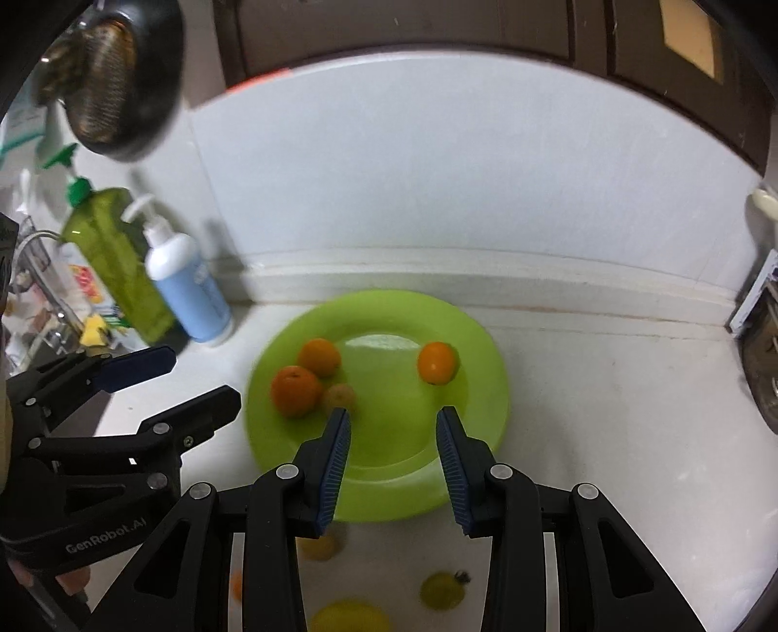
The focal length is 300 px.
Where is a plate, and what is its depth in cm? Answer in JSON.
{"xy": [379, 330], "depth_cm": 29.1}
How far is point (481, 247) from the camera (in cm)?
27.6
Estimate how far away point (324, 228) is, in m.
0.281
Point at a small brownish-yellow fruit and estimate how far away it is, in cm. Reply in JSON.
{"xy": [339, 395], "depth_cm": 22.5}
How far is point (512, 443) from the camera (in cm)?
21.1
